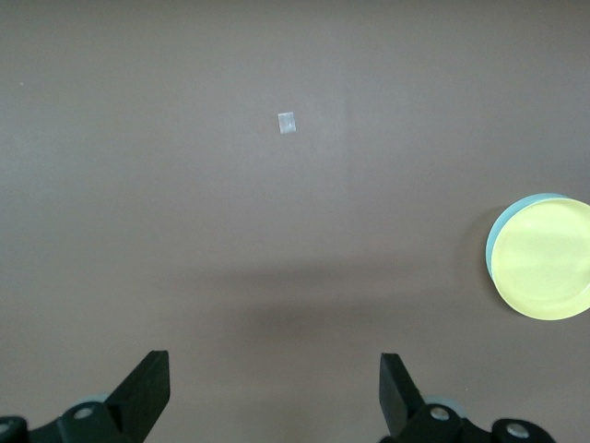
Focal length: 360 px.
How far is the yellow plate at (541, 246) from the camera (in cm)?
56.9
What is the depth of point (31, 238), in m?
0.580
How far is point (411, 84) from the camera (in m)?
0.532
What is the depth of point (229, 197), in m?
0.562
